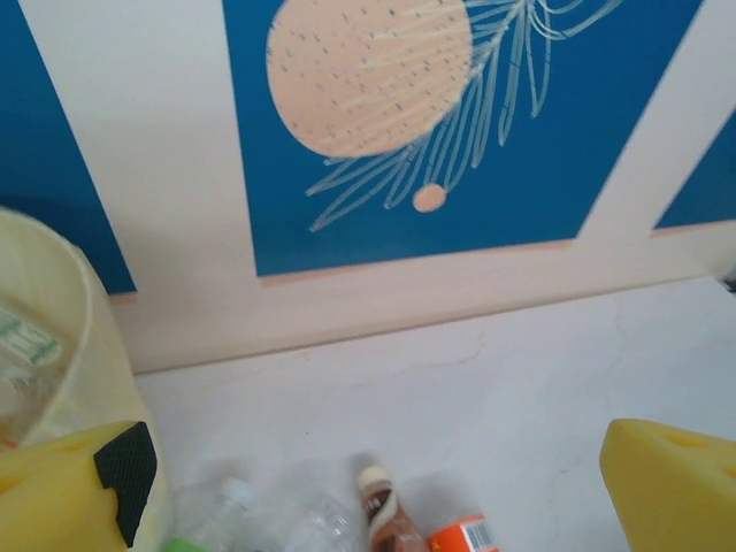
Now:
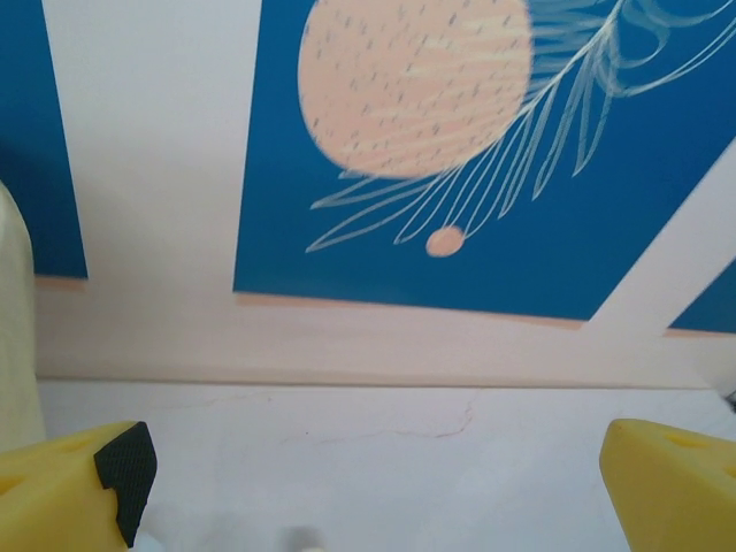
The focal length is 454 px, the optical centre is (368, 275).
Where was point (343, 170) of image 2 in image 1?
[327, 158]
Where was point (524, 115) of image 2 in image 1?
[476, 76]
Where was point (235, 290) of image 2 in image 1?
[259, 276]
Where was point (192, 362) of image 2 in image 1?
[237, 341]
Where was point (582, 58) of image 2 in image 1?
[516, 15]
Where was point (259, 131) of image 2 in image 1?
[249, 143]
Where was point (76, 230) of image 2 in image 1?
[119, 255]
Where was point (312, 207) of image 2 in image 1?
[307, 194]
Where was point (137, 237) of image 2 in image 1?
[169, 250]
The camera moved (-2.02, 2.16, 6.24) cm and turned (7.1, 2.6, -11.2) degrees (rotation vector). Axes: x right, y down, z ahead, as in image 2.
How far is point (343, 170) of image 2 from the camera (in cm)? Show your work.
Same point in image 1: (327, 158)
Lens distortion: small
Without the rotation = (327, 158) rotated by (-7.1, -2.6, 11.2) degrees = (325, 208)
Parallax in y = 208 - 170 = 38 px
Pixels from centre = 208 - 275 = -67 px
Depth = (focal length × move down - pixels from centre × move ahead) / parallax = (454 × 2.16 - (-67) × 6.24) / 38 = (980.64 - (-418.08)) / 38 = 1398.72 / 38 = 36.8 cm
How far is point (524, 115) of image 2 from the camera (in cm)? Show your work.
Same point in image 1: (476, 76)
Lens distortion: small
Without the rotation = (476, 76) rotated by (-7.1, -2.6, 11.2) degrees = (480, 162)
Parallax in y = 162 - 115 = 47 px
Pixels from centre = 162 - 275 = -113 px
Depth = (focal length × move down - pixels from centre × move ahead) / parallax = (454 × 2.16 - (-113) × 6.24) / 47 = (980.64 - (-705.12)) / 47 = 1685.76 / 47 = 35.9 cm
